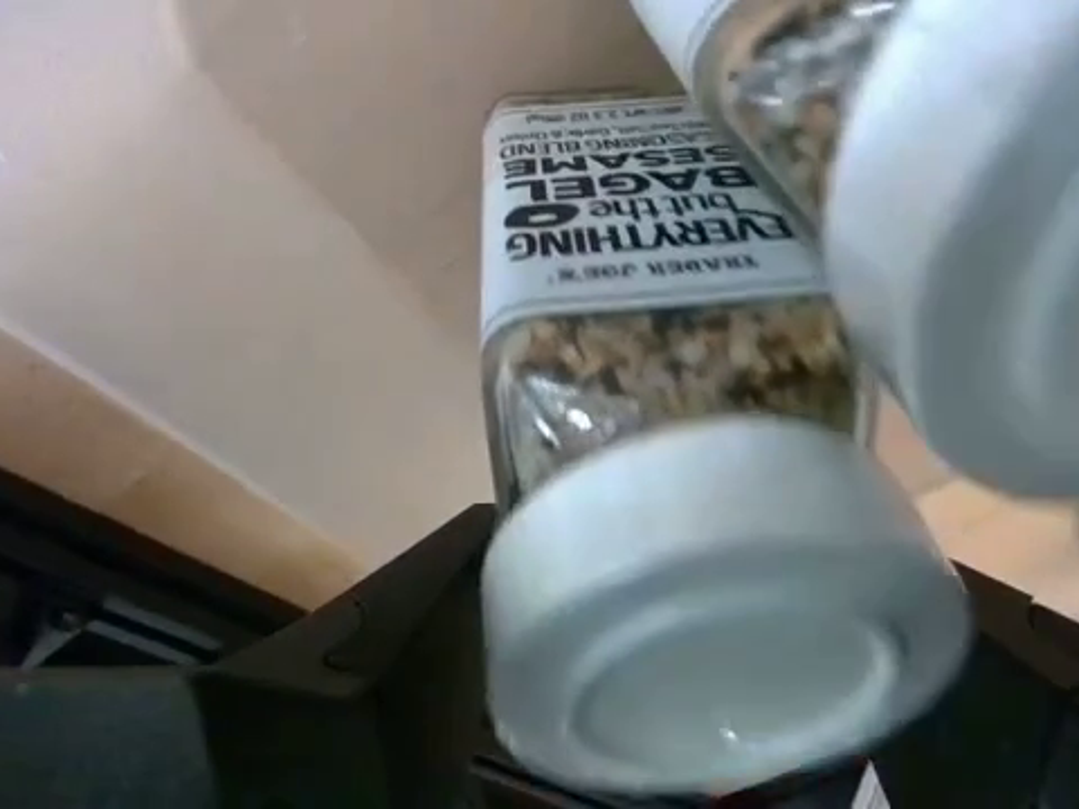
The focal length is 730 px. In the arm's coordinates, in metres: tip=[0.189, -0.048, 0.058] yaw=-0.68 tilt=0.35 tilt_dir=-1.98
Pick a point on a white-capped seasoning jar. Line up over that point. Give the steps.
White-capped seasoning jar: at (711, 486)
Where the gripper would land: (587, 296)
Gap right in the image ≈ -0.001 m
Gap up in the image ≈ 0.041 m, after correcting for the viewing angle (in raw pixels, the point is below the landing spot)
Image right, in the arm's axes = (cos(yaw), sin(yaw)) = (cos(-0.68), sin(-0.68)) = (0.778, -0.629)
Image up, in the arm's axes = (-sin(yaw), cos(yaw)) = (0.629, 0.778)
Move = gap right × image right + gap up × image up = -0.001 × (0.778, -0.629) + 0.041 × (0.629, 0.778) = (0.025, 0.033) m
Target = tip + move = (0.189, -0.048) + (0.025, 0.033) = (0.214, -0.015) m
Length of the move = √(0.025² + 0.033²) = 0.041 m
Lined up before the move (within 0.02 m)? 0.041 ≥ 0.02, so no
